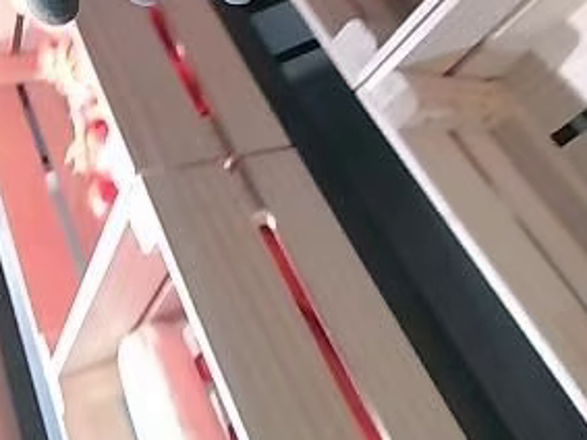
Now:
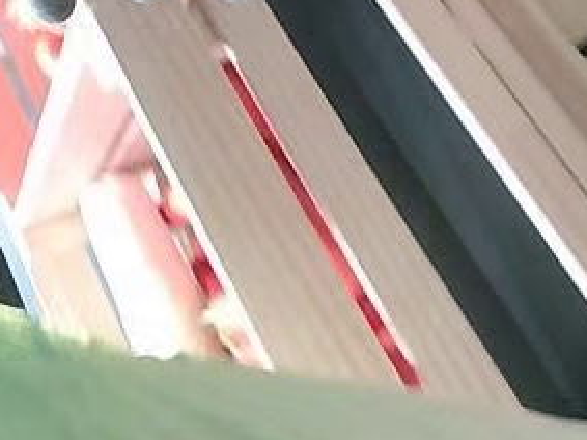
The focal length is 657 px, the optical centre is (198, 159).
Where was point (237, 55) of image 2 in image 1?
[276, 220]
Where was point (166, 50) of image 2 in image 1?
[206, 215]
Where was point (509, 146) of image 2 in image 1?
[557, 330]
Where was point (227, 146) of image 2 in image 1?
[262, 315]
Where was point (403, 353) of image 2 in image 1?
out of view
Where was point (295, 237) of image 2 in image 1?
[331, 418]
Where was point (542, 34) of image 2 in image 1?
out of view
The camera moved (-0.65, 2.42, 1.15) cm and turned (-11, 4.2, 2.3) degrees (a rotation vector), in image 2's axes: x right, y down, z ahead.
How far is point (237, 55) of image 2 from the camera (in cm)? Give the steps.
Same point in image 1: (276, 220)
Lens distortion: small
Corrected for the turn = (276, 220) rotated by (11, -4.2, -2.3) degrees = (227, 91)
Shift in y = 91 − 55 = 36 px
Pixels from centre = 91 − 159 = -68 px
Depth = (focal length × move down − pixels from centre × move ahead) / shift = (657 × 2.42 − (-68) × 1.15) / 36 = (1589.94 − (-78.2)) / 36 = 1668.14 / 36 = 46.3 cm
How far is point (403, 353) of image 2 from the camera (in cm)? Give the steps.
Same point in image 1: out of view, so can't triangulate
Estimated depth ≈ 39.5 cm
